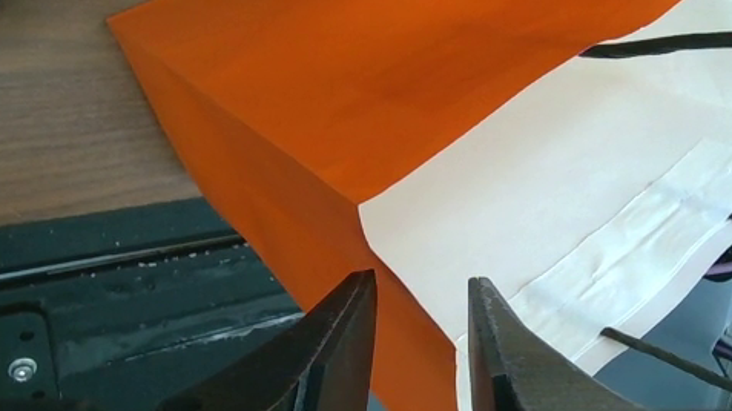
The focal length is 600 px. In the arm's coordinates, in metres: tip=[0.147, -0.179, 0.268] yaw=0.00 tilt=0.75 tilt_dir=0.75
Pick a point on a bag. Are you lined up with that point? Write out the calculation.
Bag: pixel (376, 95)
Where the gripper would land if lowered straight down: (420, 284)
Gap right in the image ~ 0.005 m (measured in the arm's xy plane; from this camera angle, the point appears left of the landing spot)
Gap up in the image ~ 0.041 m
Image right, in the arm's axes = (cos(yaw), sin(yaw)) = (cos(0.00), sin(0.00)) = (1.000, 0.000)
Image up, in the arm's axes = (-sin(yaw), cos(yaw)) = (0.000, 1.000)
Move = gap right * image right + gap up * image up = 0.005 * (1.000, 0.000) + 0.041 * (0.000, 1.000) = (0.005, 0.041) m
Goal = tip + move = (0.147, -0.179) + (0.005, 0.041) = (0.152, -0.138) m
Distance to move = sqrt(0.005**2 + 0.041**2) = 0.041 m
Lined up (within 0.02 m)? 0.041 >= 0.02, so no
